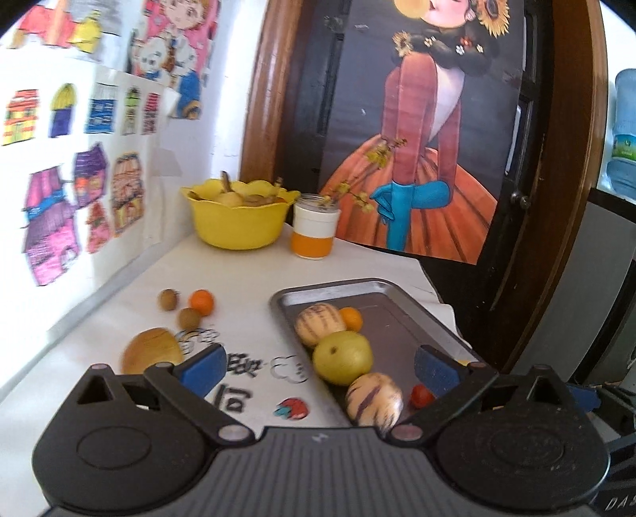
Input: Along the viewing direction, how far away is the metal tray?
[A] 41 cm [B] 66 cm
Output: [A]
Input: How wide do my fingers need to spread to hold the white-and-orange cup?
[A] 16 cm [B] 4 cm [C] 2 cm [D] 8 cm
Output: [D]
Input: Looking at this photo, is the brown pear near column 153, row 350 or the cherry tomato farther from where the picture was taken?
[A] the brown pear [B] the cherry tomato
Output: [B]
Input: Okay, and how long is the white-and-orange cup?
[A] 2 cm [B] 6 cm [C] 3 cm [D] 11 cm
Output: [D]
Input: depth of the yellow-green pear near column 341, row 358
[A] 25 cm [B] 14 cm
Output: [A]
